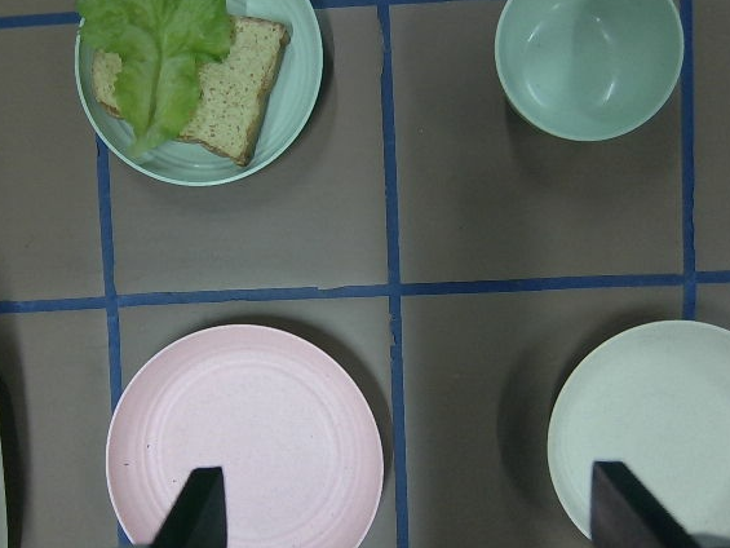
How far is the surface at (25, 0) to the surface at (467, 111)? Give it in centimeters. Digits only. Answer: 38.3
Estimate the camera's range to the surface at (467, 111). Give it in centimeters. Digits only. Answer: 49.1
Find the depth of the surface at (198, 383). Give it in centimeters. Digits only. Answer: 50.8
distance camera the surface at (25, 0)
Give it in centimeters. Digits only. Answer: 49.5
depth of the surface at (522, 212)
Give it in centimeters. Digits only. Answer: 49.4
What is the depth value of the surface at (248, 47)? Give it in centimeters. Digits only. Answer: 46.9
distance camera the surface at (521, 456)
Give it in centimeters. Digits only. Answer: 50.6
